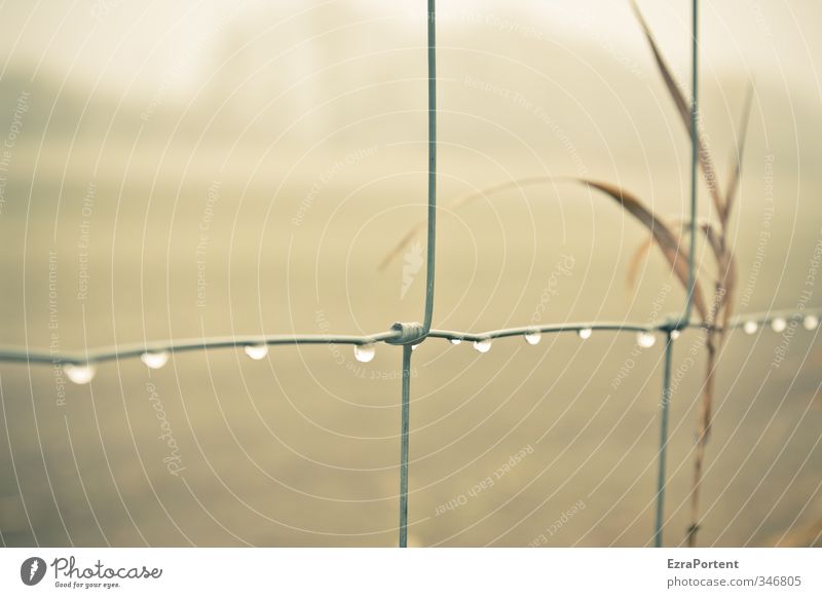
How far away does the vertical fence wire at <664, 438> sit from the point where this was shot?
[A] 0.795 metres
[B] 0.463 metres
[C] 1.366 metres
[D] 2.347 metres
Answer: B
camera to the dry grass blade at <617, 194> distance pls
[A] 0.993 metres
[B] 0.659 metres
[C] 0.291 metres
[D] 0.438 metres
Answer: D
